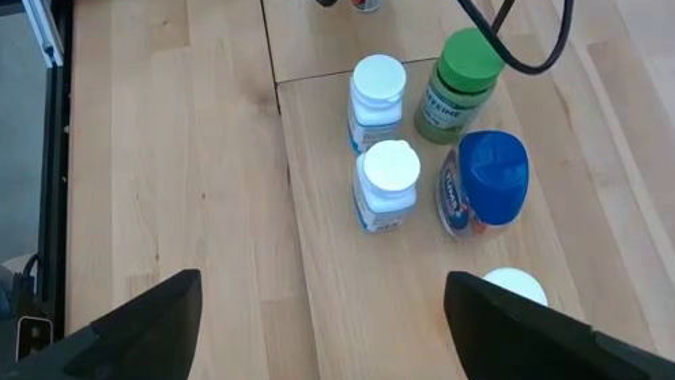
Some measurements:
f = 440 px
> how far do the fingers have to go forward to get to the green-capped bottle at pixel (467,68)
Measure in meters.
Around 0.235m.
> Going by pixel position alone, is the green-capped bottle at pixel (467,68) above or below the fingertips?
Above.
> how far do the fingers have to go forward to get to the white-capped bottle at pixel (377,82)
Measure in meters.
Around 0.249m.
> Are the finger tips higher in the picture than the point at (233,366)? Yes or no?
Yes.
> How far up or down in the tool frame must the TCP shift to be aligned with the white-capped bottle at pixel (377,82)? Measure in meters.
Up: 0.034m.
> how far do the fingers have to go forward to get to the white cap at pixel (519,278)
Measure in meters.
Around 0.164m.
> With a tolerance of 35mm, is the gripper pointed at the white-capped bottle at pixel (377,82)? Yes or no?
No.
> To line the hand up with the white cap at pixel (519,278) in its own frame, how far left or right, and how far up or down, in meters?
Right: 0.149m, down: 0.086m.
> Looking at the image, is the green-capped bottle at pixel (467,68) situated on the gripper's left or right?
Right.
